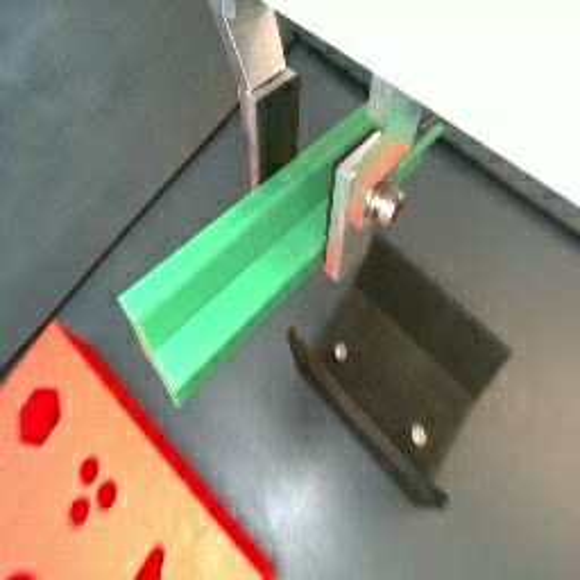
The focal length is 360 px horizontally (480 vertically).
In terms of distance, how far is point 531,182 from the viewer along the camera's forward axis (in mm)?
316

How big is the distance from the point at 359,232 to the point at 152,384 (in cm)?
24.8

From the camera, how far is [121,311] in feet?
1.133

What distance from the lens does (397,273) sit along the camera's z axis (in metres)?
0.288

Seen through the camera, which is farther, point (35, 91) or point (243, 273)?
point (35, 91)

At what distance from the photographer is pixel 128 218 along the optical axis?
0.365 m

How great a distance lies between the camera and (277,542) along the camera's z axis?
267 mm

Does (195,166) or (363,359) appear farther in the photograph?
(195,166)

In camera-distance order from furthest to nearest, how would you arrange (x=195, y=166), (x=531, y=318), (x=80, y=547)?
(x=195, y=166) > (x=531, y=318) > (x=80, y=547)

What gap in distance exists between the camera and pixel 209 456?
29.3 cm

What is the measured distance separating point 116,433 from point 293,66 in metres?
0.346

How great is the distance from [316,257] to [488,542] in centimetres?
22.4

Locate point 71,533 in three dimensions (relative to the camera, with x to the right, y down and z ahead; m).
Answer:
(-0.144, 0.123, 0.239)

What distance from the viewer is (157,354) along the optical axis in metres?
0.116

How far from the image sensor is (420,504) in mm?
247

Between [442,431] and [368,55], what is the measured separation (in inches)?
9.71

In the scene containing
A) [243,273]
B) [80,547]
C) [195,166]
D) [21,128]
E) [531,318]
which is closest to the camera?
[243,273]

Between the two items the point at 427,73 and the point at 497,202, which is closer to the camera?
the point at 427,73

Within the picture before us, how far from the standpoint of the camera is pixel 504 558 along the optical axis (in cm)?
24.5

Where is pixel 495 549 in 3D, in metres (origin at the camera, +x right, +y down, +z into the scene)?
(0.149, 0.136, 0.247)

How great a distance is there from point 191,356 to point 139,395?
0.230 metres

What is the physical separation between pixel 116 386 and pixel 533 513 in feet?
1.077

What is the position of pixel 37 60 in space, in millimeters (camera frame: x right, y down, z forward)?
(-219, -155, 313)
